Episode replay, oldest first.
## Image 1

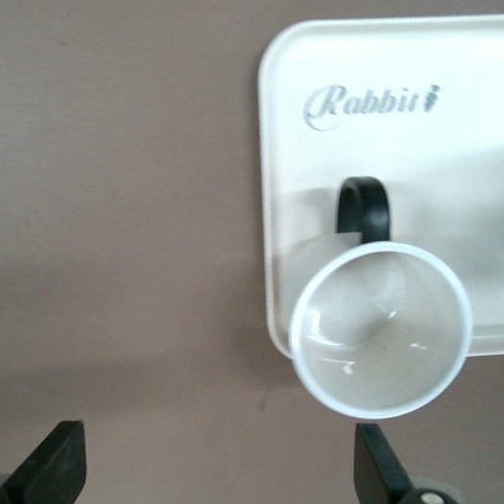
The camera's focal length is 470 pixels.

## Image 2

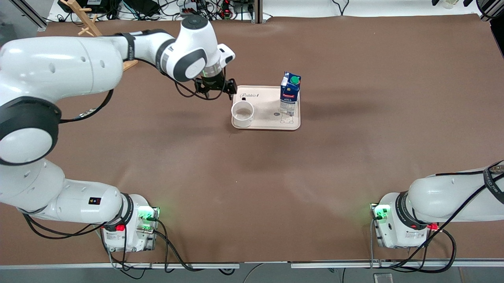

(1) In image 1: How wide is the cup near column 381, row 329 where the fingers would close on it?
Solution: 91 mm
